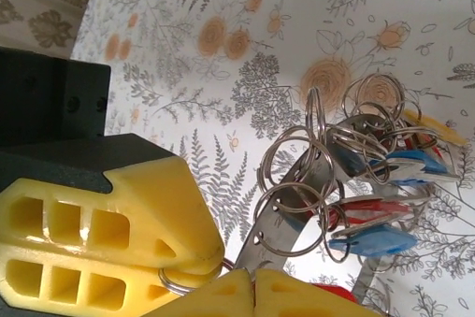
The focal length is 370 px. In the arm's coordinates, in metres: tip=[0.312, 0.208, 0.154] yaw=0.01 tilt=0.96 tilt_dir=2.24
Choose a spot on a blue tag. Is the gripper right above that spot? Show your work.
Blue tag: at (379, 241)
Where the gripper would land: (426, 264)
Error right in the picture: about 0.001 m
Error up in the picture: about 0.012 m
Picture right, in the arm's axes = (cos(yaw), sin(yaw)) = (cos(0.01), sin(0.01)) = (1.000, 0.010)
Picture up, in the arm's axes = (-sin(yaw), cos(yaw)) = (-0.010, 1.000)
Move = error right * picture right + error up * picture up = 0.001 * (1.000, 0.010) + 0.012 * (-0.010, 1.000) = (0.001, 0.012) m
New position = tip + move = (0.312, 0.208) + (0.001, 0.012) = (0.313, 0.220) m
Distance to move = sqrt(0.001^2 + 0.012^2) = 0.012 m
Lined up (within 0.02 m)? 0.012 < 0.02, so yes
